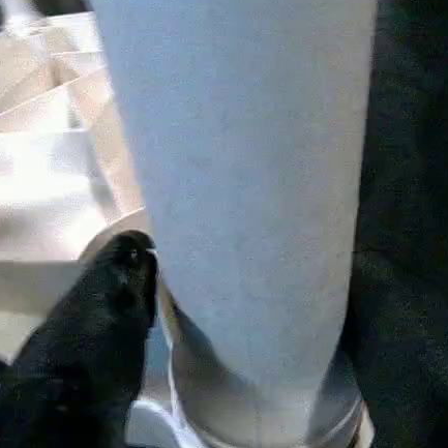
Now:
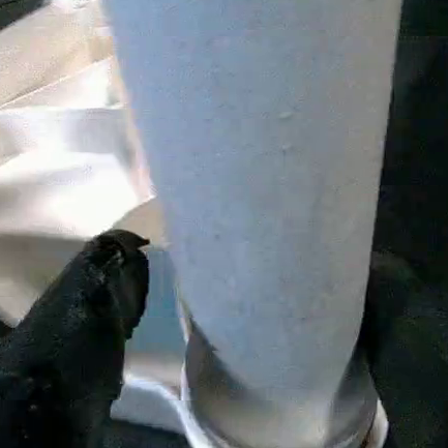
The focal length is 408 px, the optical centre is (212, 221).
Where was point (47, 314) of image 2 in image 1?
on the gripper
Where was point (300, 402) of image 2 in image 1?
moved
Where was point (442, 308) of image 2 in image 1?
on the gripper
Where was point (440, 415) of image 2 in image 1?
on the gripper
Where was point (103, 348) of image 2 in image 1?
on the gripper
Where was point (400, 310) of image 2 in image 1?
on the gripper
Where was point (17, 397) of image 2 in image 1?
on the gripper
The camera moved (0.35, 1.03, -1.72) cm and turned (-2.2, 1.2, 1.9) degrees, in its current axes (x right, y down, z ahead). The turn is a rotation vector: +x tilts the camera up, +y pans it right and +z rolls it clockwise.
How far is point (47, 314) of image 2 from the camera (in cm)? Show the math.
Match in image 1: it moves with the camera, so can't triangulate
Estimated depth ≈ 6.7 cm
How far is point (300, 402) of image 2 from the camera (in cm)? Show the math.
Match in image 1: it moved, so can't triangulate
Estimated depth ≈ 7.9 cm
